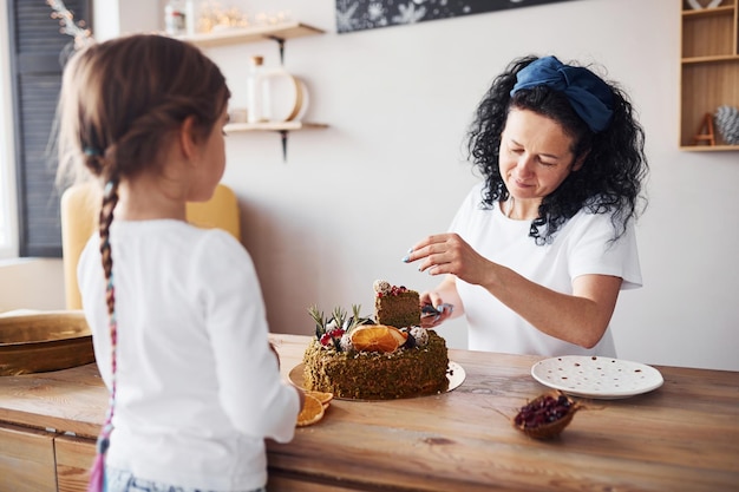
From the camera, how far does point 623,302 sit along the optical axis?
3.01 m

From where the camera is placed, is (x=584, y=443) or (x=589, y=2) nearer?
(x=584, y=443)

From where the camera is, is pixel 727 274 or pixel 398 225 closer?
pixel 727 274

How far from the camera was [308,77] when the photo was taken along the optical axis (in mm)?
3590

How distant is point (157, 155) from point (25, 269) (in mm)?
2961

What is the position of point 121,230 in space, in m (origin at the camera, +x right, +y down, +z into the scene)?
(-0.36, -0.02, 0.99)

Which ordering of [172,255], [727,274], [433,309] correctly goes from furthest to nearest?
[727,274] > [433,309] > [172,255]

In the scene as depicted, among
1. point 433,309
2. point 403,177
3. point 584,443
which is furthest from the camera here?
point 403,177

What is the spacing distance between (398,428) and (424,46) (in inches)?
95.6

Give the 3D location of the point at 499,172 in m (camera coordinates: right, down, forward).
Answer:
(0.40, -0.22, 2.10)

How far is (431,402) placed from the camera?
4.54 ft

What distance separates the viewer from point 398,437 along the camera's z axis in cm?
121

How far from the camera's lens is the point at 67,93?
998 mm

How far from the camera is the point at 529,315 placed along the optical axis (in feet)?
5.46

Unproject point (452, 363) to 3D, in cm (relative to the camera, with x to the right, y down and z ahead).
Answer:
(20, 28, 167)

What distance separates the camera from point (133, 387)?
3.35 feet

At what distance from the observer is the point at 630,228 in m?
1.87

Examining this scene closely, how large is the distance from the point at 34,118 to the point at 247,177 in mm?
1120

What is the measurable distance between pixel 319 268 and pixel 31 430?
233 cm

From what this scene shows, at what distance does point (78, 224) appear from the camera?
3.31 m

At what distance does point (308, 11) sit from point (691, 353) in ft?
8.01

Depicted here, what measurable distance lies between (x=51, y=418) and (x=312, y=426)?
53 centimetres
